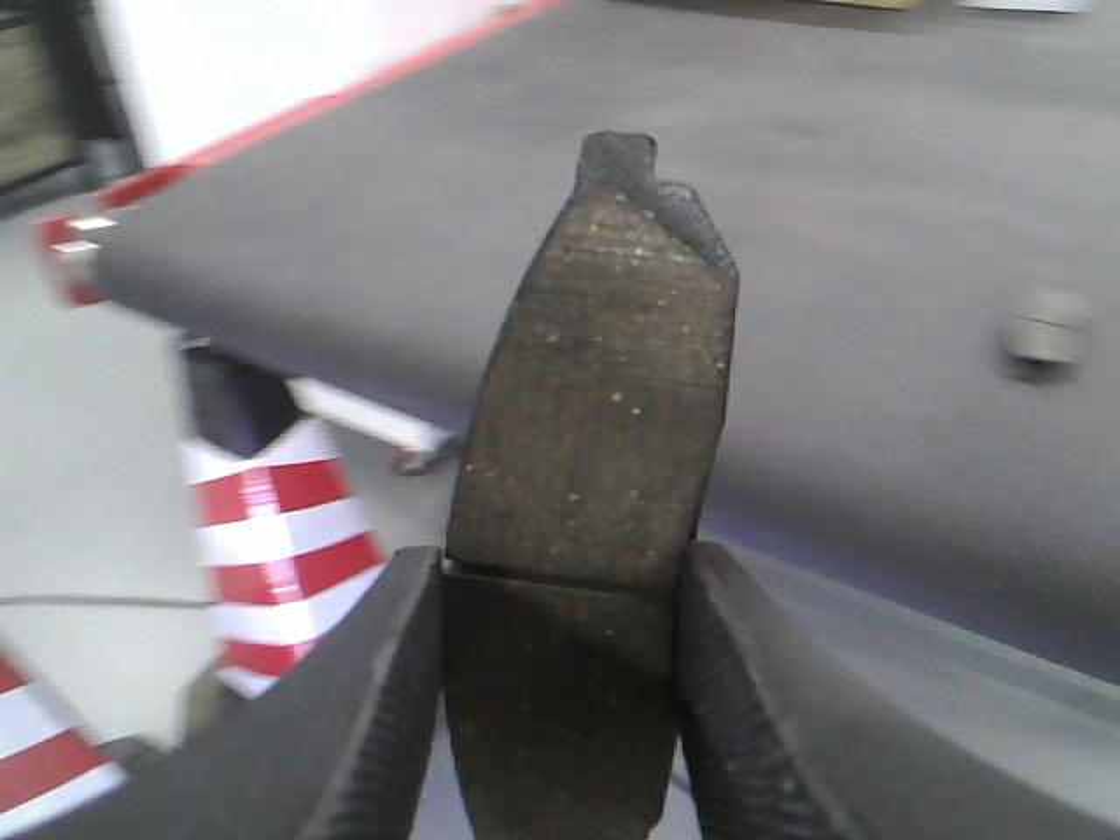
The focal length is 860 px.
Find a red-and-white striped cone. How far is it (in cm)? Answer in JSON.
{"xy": [289, 552], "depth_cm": 97.3}
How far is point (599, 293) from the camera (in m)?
0.12
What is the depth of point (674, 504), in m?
0.12
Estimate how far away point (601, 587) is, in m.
0.12
